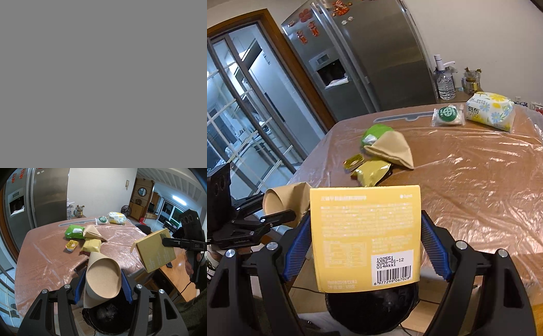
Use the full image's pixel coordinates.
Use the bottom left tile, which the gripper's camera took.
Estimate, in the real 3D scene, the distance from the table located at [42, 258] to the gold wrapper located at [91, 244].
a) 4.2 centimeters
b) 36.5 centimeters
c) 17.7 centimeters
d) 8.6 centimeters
c)
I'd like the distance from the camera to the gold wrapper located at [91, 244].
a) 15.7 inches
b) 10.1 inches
b)
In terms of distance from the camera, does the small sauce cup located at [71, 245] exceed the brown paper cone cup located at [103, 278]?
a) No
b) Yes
b)
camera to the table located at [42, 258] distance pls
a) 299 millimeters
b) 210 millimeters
b)
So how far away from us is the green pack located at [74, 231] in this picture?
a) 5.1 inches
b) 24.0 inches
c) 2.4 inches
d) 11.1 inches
d)
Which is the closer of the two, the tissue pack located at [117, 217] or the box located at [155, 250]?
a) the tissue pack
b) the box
b)
